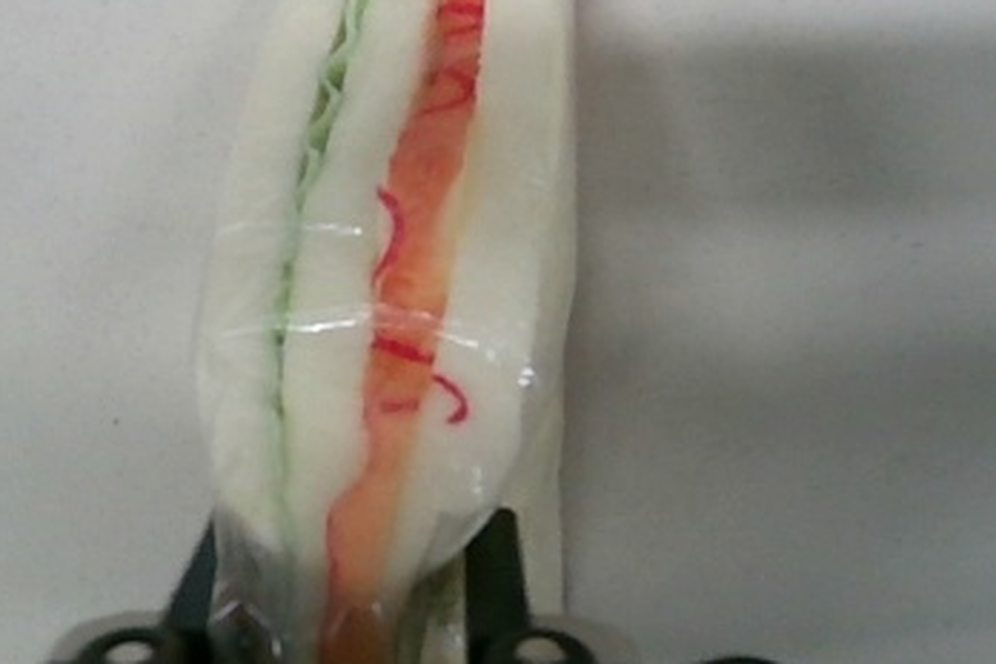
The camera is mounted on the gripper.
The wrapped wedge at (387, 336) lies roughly 4 centimetres from the fingertips.
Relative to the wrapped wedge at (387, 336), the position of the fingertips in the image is lower.
